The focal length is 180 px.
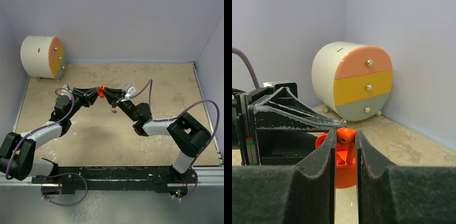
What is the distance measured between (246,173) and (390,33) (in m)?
0.645

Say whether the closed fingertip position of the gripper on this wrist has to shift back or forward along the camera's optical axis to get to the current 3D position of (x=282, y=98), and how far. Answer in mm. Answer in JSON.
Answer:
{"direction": "forward", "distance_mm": 65}

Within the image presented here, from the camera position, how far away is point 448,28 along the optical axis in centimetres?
45.5

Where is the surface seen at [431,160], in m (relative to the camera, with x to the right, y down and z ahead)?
(0.233, 0.129, 0.475)

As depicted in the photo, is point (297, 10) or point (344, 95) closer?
point (344, 95)

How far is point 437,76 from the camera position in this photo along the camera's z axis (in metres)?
0.514

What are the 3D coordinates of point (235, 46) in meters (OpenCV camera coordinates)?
(-0.318, -0.193, 0.543)

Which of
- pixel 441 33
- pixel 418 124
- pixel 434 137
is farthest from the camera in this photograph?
pixel 418 124

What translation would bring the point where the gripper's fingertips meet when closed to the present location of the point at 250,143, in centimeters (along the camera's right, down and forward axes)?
(-8.6, 1.0, 1.5)

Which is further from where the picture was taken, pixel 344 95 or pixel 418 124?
pixel 418 124

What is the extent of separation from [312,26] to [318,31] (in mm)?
31

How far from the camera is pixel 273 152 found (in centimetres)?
17.0

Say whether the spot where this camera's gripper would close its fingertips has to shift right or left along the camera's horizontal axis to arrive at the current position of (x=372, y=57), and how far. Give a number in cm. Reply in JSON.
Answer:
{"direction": "right", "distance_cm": 8.3}

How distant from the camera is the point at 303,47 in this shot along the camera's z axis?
26.40 inches

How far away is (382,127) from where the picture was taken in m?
0.617

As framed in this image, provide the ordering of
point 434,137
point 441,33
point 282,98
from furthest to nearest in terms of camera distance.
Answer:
1. point 434,137
2. point 441,33
3. point 282,98

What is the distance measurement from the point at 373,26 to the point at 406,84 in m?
0.236

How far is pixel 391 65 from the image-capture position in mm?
595

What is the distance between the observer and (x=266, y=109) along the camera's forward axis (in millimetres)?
156

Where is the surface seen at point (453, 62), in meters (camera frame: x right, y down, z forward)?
(0.286, -0.130, 0.470)

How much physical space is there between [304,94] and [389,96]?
334mm

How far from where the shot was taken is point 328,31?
0.708 m

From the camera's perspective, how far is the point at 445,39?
46.9cm

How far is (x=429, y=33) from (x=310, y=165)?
0.544m

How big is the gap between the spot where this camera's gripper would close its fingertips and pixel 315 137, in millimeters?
61

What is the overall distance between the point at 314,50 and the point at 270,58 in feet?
0.552
